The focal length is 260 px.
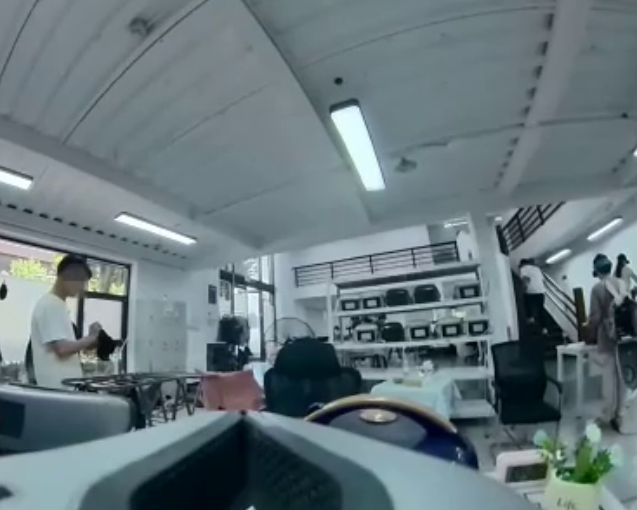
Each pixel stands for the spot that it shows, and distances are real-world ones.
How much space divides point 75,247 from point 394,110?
4.515 metres

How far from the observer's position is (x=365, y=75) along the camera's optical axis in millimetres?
1774

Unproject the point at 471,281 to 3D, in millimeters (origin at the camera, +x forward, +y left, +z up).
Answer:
(3054, -1818, -281)

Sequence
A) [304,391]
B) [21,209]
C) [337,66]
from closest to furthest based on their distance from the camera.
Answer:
[304,391] < [337,66] < [21,209]

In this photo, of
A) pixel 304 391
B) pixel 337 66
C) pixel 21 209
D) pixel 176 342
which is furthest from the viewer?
pixel 176 342

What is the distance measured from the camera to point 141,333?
3616 mm

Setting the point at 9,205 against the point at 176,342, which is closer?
the point at 9,205

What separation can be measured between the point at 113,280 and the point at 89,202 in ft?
6.017

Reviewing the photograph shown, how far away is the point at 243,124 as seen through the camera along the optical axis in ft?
6.582

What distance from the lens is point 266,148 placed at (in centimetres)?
233.0

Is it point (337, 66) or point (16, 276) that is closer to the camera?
point (337, 66)

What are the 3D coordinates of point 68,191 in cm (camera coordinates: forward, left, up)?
(213.8, 277.9, 83.8)

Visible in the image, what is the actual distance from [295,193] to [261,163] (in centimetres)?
69.7

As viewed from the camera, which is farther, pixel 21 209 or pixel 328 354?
pixel 21 209

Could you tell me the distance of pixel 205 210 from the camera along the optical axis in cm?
323.0

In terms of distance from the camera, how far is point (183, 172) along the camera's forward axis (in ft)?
7.973

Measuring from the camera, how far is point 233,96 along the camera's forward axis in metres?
1.725

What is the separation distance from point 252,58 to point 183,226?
98.68 inches

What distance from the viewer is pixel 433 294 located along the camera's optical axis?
3.113 m

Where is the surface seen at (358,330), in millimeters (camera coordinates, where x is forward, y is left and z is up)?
(3316, -528, -944)

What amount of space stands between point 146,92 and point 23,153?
4.269ft

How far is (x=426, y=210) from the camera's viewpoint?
12.416 feet

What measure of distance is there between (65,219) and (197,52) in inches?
125.14
